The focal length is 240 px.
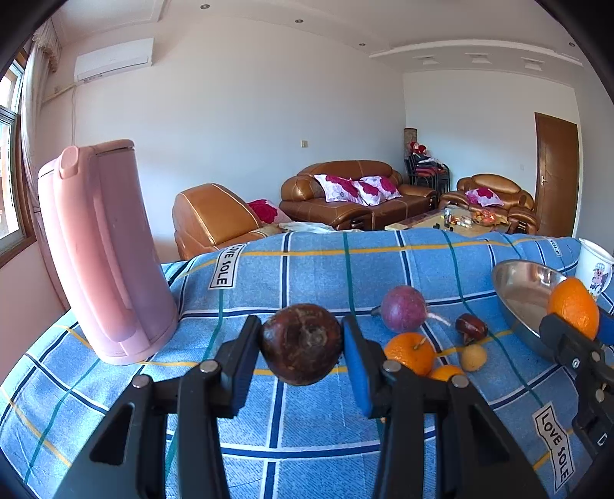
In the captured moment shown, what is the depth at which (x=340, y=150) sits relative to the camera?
2933mm

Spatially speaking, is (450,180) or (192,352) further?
(450,180)

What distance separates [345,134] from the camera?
2910mm

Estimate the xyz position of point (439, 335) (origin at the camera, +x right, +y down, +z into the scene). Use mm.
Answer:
(151, 78, 212)

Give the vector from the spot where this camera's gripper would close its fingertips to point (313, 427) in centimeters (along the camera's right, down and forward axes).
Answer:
(1.0, 8.8, 1.3)

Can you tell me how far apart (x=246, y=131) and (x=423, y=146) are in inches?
121.39

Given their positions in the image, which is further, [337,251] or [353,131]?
[353,131]

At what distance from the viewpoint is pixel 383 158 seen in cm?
346.0

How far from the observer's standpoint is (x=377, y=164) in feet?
10.272

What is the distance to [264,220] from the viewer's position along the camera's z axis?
6.005 ft

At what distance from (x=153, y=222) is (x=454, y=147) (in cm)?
456.3

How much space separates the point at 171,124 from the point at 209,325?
89.88 inches

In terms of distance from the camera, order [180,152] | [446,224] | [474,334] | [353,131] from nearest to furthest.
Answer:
1. [474,334]
2. [446,224]
3. [180,152]
4. [353,131]

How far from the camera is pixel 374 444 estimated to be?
0.123 metres

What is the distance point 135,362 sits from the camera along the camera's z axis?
198 millimetres

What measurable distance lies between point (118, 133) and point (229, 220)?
1.662 metres

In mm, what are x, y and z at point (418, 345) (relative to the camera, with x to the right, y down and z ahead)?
(95, 67, 163)

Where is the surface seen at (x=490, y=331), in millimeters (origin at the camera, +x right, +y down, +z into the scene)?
(221, 80, 197)

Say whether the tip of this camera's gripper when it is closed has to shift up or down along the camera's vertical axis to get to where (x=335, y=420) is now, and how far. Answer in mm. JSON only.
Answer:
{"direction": "down", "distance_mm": 84}

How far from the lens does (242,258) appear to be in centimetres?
29.6

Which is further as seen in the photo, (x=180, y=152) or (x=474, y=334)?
(x=180, y=152)

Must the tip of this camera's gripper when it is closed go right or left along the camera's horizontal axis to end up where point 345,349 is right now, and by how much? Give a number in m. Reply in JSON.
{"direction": "right", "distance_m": 0.021}

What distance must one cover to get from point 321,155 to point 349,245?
2.830m

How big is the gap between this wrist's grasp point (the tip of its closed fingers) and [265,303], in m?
0.144

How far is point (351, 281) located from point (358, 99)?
3670 mm

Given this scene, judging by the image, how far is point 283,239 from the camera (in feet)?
1.042

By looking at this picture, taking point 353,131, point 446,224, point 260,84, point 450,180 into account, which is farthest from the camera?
point 450,180
